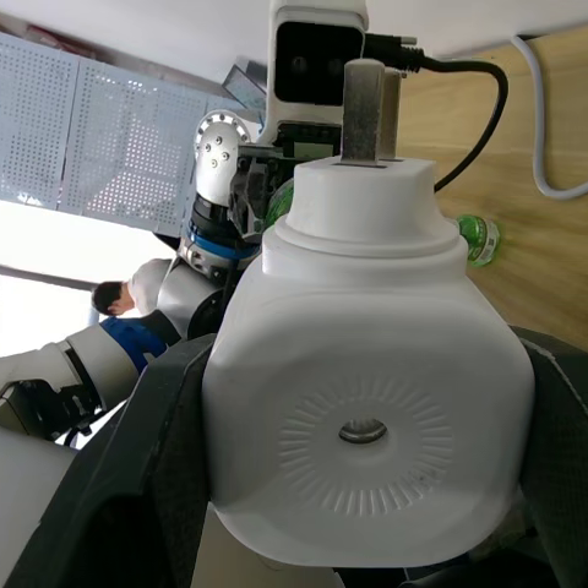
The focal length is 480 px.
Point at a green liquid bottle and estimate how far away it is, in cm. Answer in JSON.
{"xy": [479, 232], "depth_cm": 42.1}
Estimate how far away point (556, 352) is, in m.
0.080
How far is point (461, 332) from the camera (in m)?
0.073
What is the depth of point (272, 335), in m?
0.073
